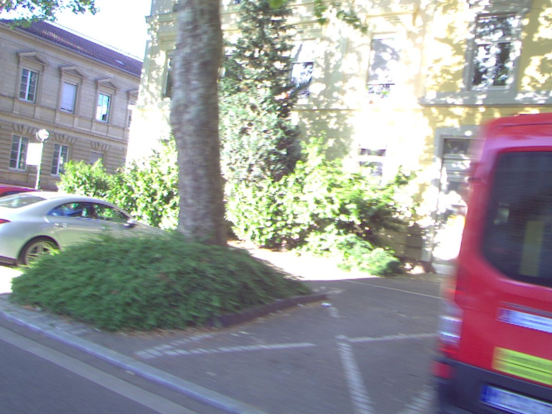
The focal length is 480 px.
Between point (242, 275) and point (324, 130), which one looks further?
point (324, 130)

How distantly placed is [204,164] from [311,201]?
6361 mm

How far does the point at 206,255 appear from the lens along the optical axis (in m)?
7.03

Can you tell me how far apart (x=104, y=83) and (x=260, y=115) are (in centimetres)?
2439

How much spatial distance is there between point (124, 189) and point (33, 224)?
33.4 ft

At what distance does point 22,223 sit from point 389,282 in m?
8.39

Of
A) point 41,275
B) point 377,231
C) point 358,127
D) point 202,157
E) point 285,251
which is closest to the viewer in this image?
point 41,275

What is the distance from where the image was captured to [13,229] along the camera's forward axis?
8.10 m

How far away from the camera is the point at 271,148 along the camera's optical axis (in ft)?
48.2

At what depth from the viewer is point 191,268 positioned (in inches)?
256

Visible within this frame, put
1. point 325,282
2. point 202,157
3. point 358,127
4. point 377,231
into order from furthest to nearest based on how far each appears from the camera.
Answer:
point 358,127
point 377,231
point 325,282
point 202,157

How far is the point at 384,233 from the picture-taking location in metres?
16.5

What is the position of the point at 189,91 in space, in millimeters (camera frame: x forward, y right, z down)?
(7412, -1327, -1692)

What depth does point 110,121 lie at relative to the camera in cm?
3639

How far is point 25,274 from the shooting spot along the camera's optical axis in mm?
6847

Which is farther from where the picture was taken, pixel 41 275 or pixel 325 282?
pixel 325 282

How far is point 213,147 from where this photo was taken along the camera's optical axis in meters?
7.54

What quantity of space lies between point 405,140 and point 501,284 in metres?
14.1

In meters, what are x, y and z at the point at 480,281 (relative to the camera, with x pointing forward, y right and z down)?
(3.14, 1.37, 0.48)

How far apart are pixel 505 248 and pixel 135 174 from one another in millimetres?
15677

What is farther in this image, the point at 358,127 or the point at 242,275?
the point at 358,127

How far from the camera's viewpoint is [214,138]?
24.8 ft

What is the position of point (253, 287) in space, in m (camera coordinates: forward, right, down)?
(7.06, -0.33, 1.15)
